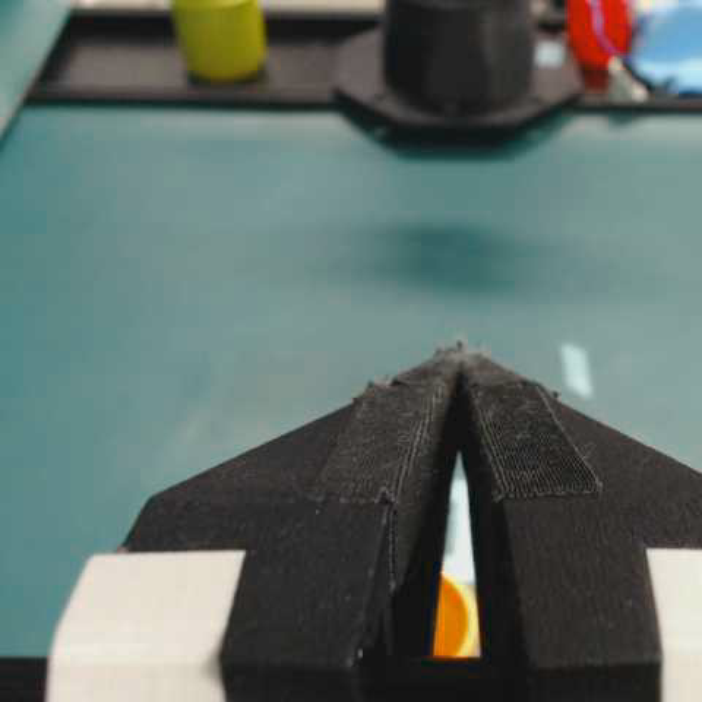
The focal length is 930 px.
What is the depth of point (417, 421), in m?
0.090
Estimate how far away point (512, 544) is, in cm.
6.4
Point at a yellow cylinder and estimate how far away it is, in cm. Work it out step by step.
Pixel: (221, 37)
Edges: (177, 42), (265, 42)
Apparent size = 265 - 177 = 88 px
Real size ≈ 8.0 cm
Distance = focal length × real size / apparent size = 930 × 8.0 / 88 = 84.5 cm
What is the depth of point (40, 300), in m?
0.604
